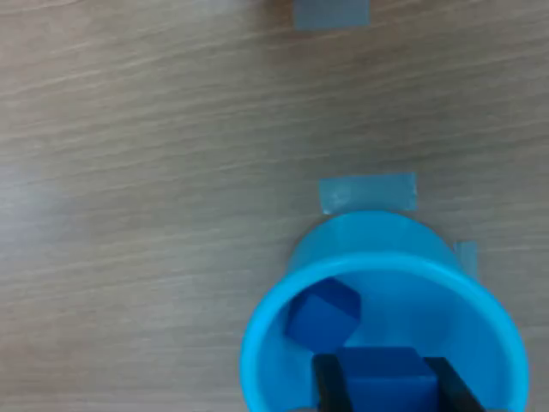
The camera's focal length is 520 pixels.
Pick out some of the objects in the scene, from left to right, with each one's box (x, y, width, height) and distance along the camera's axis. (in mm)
- light blue cup: [240, 211, 288, 201]; 250 mm
- blue tape piece: [319, 173, 98, 42]; 245 mm
- blue tape piece: [454, 241, 24, 37]; 244 mm

